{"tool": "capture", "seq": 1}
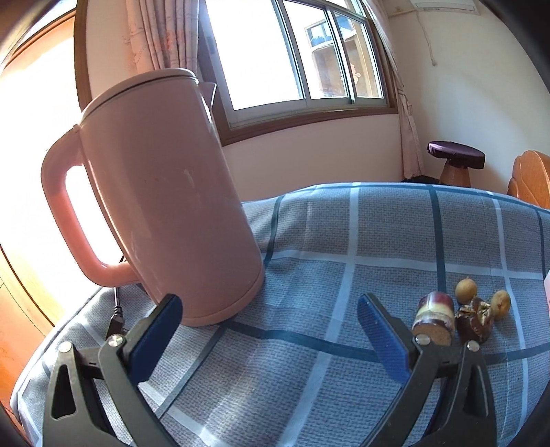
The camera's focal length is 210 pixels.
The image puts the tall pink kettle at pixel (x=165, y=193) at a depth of 14 cm.
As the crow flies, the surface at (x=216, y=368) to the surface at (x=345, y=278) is 15 cm.
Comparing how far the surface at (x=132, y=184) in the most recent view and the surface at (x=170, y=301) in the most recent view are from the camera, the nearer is the surface at (x=170, y=301) in the most recent view.
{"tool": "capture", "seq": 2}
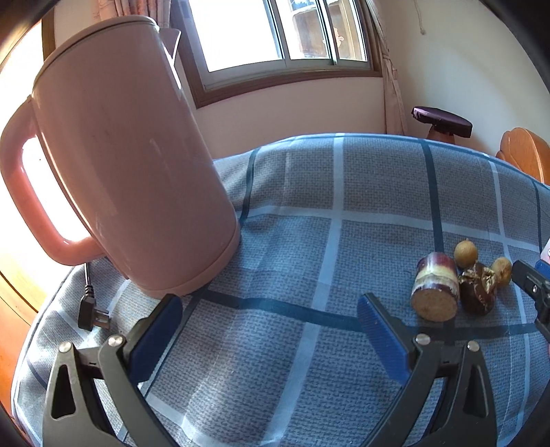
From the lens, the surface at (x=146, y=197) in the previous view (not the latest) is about 14 cm away.
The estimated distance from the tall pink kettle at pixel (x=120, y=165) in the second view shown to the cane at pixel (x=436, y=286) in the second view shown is 21 cm.
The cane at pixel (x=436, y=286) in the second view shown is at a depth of 9 cm.
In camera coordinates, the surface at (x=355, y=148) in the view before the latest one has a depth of 135 cm.
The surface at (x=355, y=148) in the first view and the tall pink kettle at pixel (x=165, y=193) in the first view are 152 cm apart.
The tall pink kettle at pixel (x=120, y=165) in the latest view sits 11 cm from the camera.
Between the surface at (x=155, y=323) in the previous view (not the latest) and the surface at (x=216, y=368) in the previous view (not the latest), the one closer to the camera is the surface at (x=155, y=323) in the previous view (not the latest).
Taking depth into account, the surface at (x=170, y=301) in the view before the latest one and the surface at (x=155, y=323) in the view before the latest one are 2 cm apart.
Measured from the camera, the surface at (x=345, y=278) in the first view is 20 cm away.
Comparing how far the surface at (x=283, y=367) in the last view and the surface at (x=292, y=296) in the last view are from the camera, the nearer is the surface at (x=283, y=367) in the last view.
